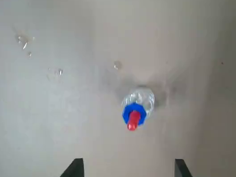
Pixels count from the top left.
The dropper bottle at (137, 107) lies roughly 10.9 cm from the fingertips.
